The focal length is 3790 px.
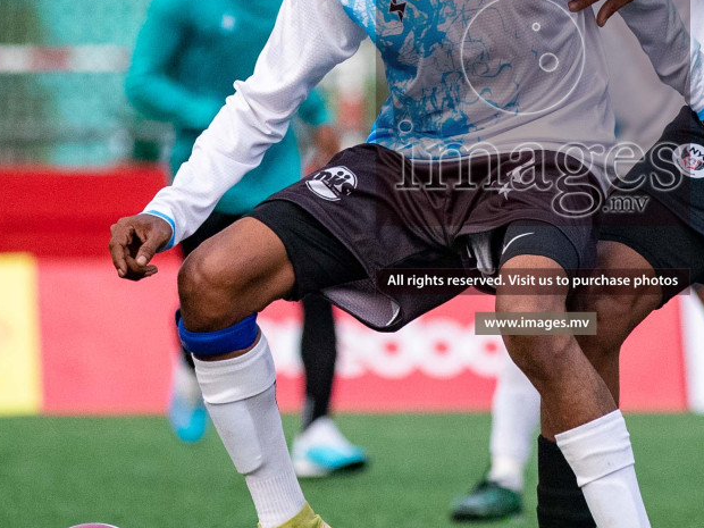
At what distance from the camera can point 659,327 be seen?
20.1 m

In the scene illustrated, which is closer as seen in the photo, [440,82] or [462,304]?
[440,82]

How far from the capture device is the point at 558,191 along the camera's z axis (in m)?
8.08

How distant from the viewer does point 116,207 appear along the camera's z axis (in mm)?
22404

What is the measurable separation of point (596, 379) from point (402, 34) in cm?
84

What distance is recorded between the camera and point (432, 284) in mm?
8217

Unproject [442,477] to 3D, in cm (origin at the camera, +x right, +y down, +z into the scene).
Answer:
(35, 82, 1463)

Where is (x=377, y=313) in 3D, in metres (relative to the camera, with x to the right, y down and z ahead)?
(0.05, 0.11, 8.09)

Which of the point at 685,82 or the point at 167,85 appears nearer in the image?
the point at 685,82

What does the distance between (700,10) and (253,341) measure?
549 centimetres

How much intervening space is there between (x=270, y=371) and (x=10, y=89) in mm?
16087

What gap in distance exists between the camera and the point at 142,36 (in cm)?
1463

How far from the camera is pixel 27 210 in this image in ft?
74.4

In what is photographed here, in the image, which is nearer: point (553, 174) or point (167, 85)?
point (553, 174)

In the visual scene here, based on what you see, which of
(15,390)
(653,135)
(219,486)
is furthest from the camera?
(15,390)

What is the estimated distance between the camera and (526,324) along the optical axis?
7.71 metres

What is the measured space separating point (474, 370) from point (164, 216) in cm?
1245

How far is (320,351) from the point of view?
14.8 meters

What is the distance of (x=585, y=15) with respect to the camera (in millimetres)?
8409

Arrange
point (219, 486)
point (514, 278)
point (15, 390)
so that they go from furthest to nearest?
point (15, 390)
point (219, 486)
point (514, 278)

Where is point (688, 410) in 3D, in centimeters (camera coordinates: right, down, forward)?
(176, 77, 1978)

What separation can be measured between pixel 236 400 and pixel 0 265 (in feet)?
39.6

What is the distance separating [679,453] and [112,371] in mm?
4830
